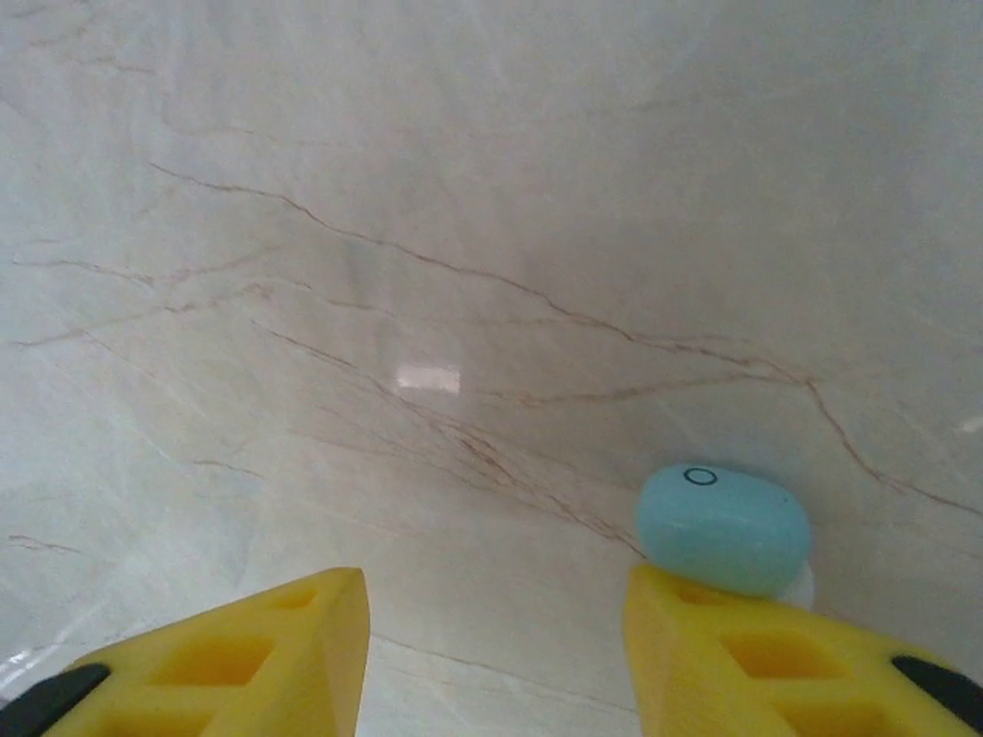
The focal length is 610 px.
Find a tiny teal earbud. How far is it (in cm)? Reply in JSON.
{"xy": [722, 528], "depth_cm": 7.8}
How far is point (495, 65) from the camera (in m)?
0.073
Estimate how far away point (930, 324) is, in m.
0.067
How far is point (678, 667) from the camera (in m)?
0.068
